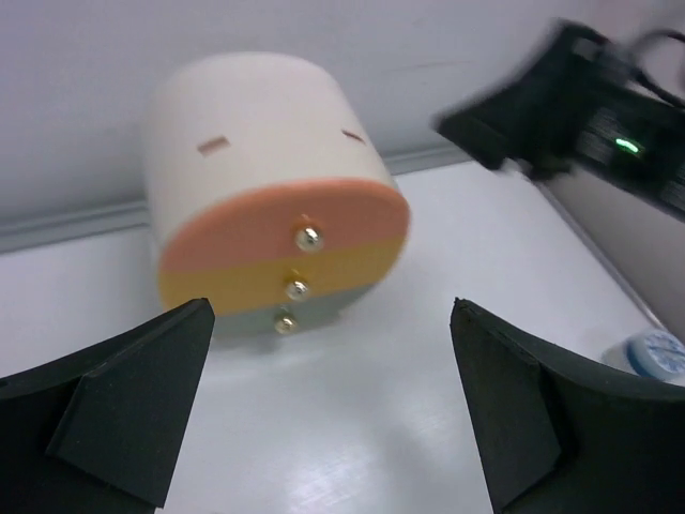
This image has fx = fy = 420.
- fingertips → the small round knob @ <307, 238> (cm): 19
